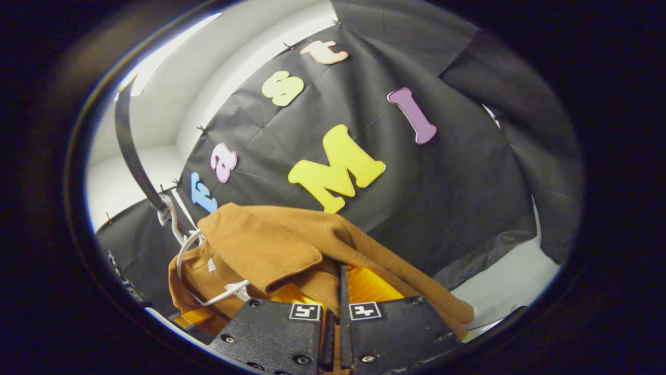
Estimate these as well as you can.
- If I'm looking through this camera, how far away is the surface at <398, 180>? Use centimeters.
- Around 65.7 cm.
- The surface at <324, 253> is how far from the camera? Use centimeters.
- Its depth is about 12.3 cm.
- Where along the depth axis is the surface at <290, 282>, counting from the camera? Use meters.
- Close to 0.097 m.
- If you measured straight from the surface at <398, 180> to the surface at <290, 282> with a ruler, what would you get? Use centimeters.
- About 64.7 cm apart.
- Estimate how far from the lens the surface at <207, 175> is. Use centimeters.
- It's 72.5 cm away.
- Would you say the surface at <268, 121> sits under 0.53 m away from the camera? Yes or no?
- no
